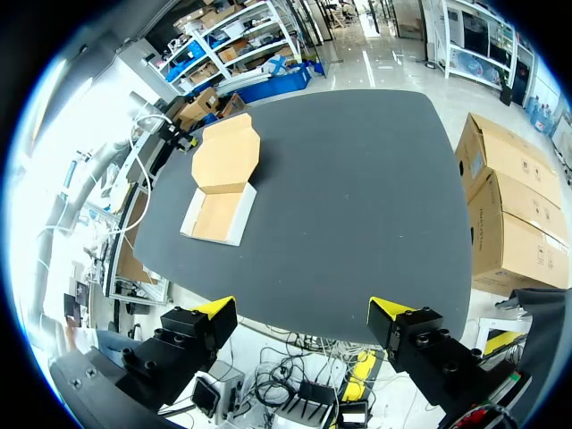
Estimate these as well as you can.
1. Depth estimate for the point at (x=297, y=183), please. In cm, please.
41.5 cm
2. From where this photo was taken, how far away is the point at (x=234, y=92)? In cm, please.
201.0 cm
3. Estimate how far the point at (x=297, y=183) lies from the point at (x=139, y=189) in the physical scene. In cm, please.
149.8 cm
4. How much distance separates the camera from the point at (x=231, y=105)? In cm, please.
182.8 cm
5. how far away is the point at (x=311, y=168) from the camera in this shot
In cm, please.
41.8 cm
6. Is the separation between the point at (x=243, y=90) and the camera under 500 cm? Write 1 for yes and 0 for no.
1
